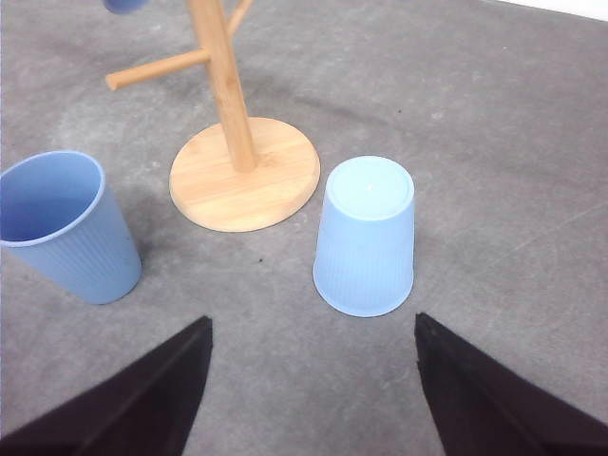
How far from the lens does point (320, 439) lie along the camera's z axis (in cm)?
28.9

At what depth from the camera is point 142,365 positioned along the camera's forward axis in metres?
0.09

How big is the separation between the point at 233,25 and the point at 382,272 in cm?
21.9

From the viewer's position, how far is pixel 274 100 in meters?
0.51

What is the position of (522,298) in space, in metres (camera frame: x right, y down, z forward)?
(0.167, 0.057, 0.343)

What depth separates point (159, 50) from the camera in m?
0.59

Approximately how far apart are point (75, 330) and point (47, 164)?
0.432 feet

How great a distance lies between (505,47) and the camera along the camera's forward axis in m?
0.55

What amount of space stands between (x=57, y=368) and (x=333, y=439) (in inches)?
8.45

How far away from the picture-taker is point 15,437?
2.68 inches

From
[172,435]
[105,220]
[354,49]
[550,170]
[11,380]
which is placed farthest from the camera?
[354,49]

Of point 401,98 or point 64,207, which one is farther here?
point 401,98

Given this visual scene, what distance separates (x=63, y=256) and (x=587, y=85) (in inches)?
21.98

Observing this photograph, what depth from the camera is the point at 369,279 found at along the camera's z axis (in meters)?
0.30

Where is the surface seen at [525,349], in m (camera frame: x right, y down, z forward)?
(0.157, 0.090, 0.319)

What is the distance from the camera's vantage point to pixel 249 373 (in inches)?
12.51

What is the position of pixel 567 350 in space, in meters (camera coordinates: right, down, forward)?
(0.187, 0.091, 0.317)

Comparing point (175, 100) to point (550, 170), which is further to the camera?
point (175, 100)

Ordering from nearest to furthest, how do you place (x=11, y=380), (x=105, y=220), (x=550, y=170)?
(x=105, y=220) < (x=11, y=380) < (x=550, y=170)

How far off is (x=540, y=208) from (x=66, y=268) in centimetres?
39.3

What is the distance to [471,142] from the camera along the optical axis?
451mm

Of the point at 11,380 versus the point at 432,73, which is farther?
the point at 432,73

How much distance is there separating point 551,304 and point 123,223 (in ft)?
1.12
